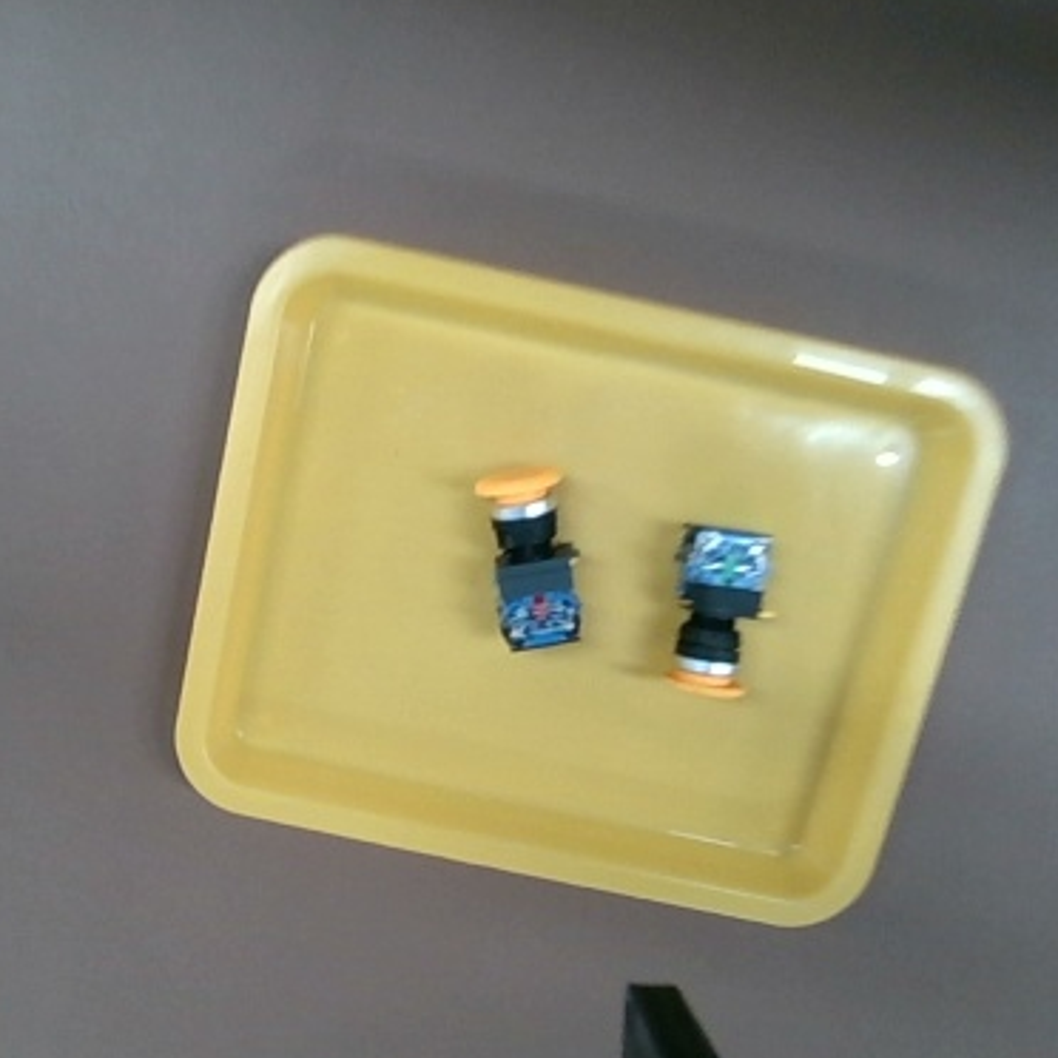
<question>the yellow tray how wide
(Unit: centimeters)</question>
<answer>33.0 cm or so.</answer>
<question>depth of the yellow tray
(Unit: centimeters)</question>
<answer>About 53.3 cm from the camera.</answer>
